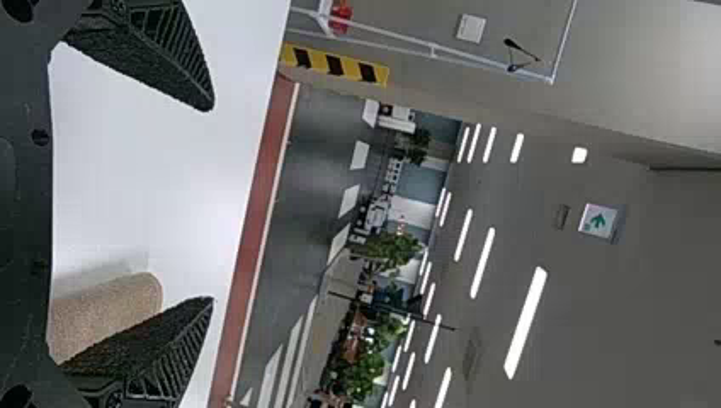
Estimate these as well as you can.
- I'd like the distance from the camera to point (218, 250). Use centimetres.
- about 52.6 cm
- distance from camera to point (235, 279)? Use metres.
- about 2.830 m
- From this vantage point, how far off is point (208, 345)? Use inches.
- about 22.4 in
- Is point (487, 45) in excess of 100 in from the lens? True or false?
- false
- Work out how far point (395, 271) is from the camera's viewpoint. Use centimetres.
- about 919.5 cm
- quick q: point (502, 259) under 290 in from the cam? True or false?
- true
